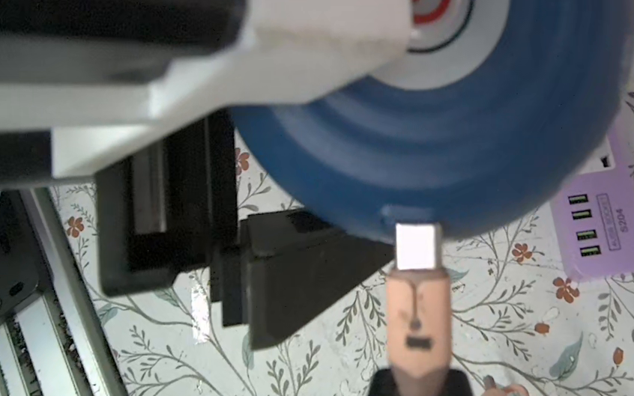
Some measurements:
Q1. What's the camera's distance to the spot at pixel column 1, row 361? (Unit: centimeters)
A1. about 42.4 centimeters

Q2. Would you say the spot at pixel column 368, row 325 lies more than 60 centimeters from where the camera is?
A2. no

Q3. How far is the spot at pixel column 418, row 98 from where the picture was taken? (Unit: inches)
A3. about 3.0 inches

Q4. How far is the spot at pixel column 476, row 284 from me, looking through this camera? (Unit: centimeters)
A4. about 34.3 centimeters

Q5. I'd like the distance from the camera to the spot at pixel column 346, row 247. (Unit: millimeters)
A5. about 134 millimeters

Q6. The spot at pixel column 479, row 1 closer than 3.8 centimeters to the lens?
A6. no

